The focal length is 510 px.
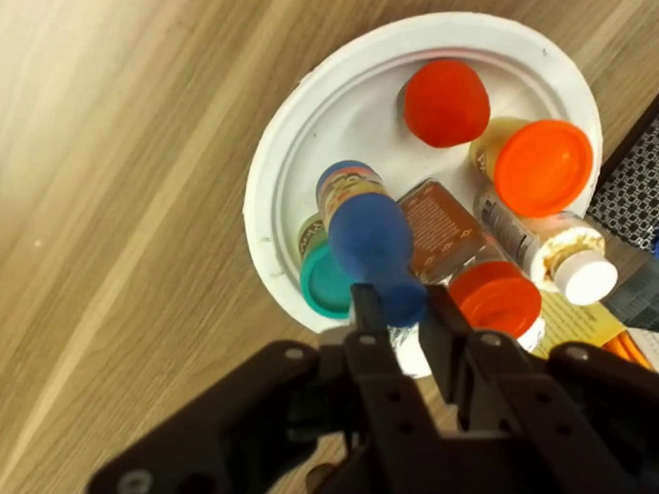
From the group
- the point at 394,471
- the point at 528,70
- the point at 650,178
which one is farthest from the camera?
the point at 650,178

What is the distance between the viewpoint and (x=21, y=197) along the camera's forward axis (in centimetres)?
27.9

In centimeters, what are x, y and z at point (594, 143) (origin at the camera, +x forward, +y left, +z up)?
(31.2, -15.7, 6.2)

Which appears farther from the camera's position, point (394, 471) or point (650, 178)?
point (650, 178)

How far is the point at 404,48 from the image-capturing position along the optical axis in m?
0.264

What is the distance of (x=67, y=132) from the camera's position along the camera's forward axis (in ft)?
0.877

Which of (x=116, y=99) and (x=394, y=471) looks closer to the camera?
(x=394, y=471)

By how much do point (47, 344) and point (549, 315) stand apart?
0.333 meters

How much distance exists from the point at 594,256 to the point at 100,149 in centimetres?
26.2

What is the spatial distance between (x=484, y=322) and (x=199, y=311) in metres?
0.187

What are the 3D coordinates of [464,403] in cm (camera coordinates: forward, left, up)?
(13.3, -3.5, -4.0)

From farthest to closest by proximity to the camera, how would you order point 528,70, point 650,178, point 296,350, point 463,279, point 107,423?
point 107,423
point 650,178
point 528,70
point 463,279
point 296,350

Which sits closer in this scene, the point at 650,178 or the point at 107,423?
the point at 650,178

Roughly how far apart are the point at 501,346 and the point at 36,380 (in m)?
0.333

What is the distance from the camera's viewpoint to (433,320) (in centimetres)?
15.7

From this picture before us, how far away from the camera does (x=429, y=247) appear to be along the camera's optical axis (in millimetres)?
276

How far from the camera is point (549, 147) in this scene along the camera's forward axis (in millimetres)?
267

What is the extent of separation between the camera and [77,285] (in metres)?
0.313

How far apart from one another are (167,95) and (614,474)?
256mm

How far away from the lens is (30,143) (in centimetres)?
26.6

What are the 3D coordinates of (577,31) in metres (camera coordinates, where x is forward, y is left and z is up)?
(0.295, -0.139, 0.122)

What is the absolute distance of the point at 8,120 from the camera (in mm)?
258

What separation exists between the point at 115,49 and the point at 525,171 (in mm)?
218
